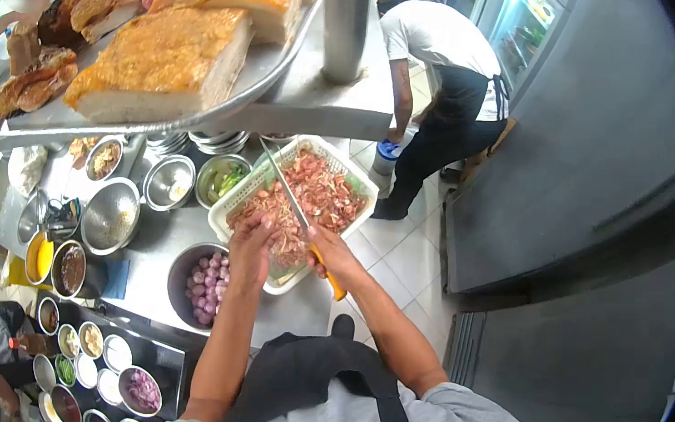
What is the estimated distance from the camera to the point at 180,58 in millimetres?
104

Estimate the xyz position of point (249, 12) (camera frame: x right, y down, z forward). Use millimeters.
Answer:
(-49, -127, 138)

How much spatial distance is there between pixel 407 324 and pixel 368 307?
0.260 feet

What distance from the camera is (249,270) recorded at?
0.444 meters

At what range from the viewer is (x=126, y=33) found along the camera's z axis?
0.110 metres

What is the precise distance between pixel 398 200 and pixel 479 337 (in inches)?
31.69

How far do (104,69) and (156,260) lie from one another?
717 millimetres

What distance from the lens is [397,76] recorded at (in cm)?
94.8

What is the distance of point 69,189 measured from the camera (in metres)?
0.662

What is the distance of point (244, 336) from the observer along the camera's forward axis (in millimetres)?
415

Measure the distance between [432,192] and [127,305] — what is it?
5.516ft

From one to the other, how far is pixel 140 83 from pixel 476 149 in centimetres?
102.4

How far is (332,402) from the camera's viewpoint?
264 millimetres

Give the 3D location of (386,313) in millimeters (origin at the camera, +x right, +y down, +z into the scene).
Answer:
(91, 177, 463)

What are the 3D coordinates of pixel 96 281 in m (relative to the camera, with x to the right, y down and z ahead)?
(-0.697, 0.213, 0.574)

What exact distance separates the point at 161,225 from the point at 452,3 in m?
2.364

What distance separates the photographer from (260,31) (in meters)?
0.156

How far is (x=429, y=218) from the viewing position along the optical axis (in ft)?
5.433
